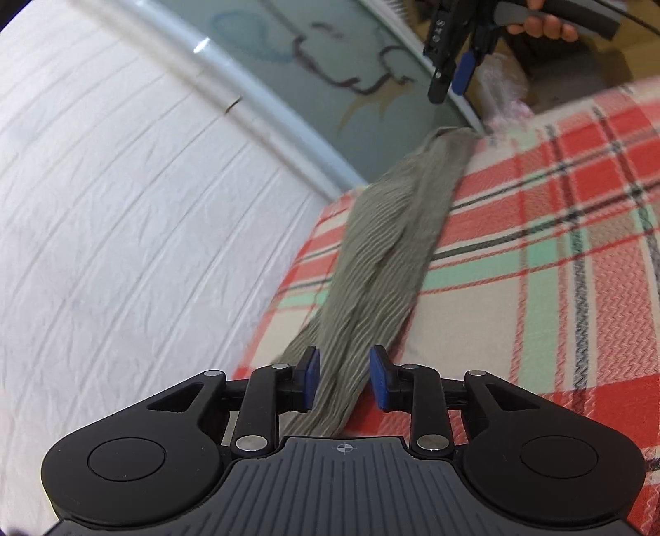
closer one? point (429, 438) / point (189, 386)
Answer: Point (429, 438) is nearer the lens.
Looking at this photo, would you say point (389, 161) is nearer to the camera than point (116, 259)? (Y/N)
Answer: N
From where this photo was taken, how far away is point (440, 406)? Report lengths in centimeters.
Answer: Roughly 7.3cm.
Is it point (539, 373) or point (88, 387) that's farther from the camera?
Answer: It's point (88, 387).
